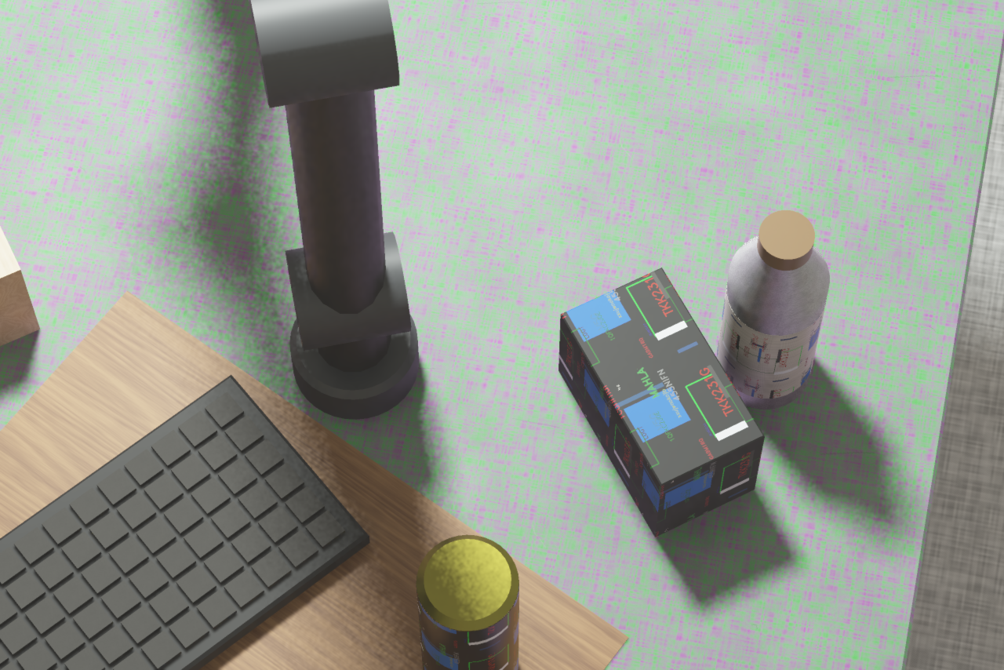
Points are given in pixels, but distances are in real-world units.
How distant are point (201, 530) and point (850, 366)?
0.389m

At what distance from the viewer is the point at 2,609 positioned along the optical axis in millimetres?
1590

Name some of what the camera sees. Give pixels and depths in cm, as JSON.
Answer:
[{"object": "bottle", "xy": [773, 311], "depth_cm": 155.8}, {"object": "box", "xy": [659, 402], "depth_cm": 158.3}]

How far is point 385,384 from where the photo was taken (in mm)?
1633

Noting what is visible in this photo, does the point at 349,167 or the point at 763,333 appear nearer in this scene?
the point at 349,167

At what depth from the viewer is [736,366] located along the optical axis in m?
1.629

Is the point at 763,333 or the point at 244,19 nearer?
the point at 763,333

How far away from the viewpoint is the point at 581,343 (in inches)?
62.95

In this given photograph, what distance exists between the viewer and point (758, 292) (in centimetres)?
155.4

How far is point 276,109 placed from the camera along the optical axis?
1.754 metres

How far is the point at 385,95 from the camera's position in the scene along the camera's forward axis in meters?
1.758

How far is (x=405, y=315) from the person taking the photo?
1574mm

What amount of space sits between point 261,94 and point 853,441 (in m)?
0.421

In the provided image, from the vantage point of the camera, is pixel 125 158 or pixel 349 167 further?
pixel 125 158

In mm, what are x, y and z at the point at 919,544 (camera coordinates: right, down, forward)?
(237, 119, 1625)

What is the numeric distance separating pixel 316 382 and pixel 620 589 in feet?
0.685

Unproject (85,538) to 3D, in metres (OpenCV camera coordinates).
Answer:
(-0.234, 0.114, 1.609)

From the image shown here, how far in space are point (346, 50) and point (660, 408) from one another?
0.368 m
